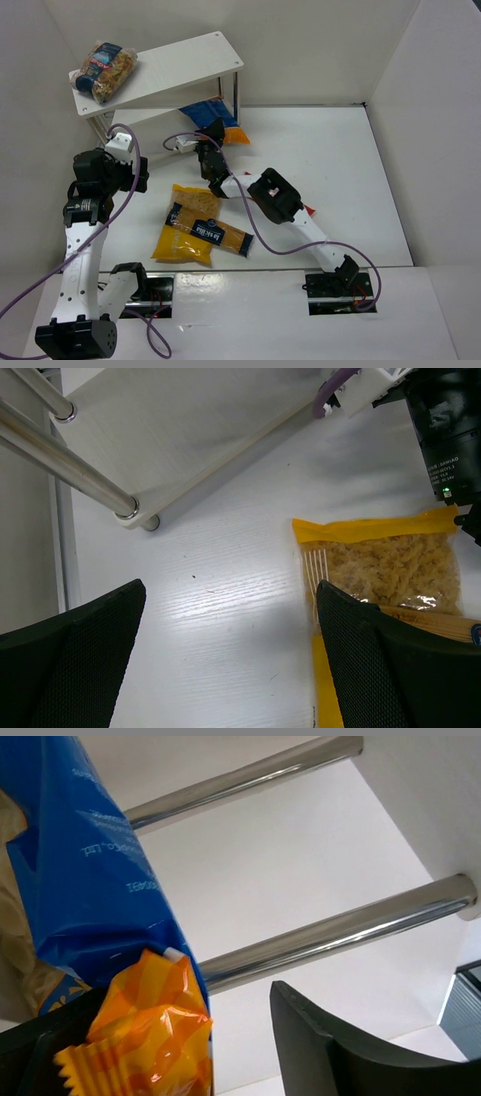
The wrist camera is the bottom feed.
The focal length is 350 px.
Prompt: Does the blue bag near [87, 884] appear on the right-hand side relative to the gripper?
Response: no

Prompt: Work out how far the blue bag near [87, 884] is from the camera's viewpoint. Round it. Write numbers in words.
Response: four inches

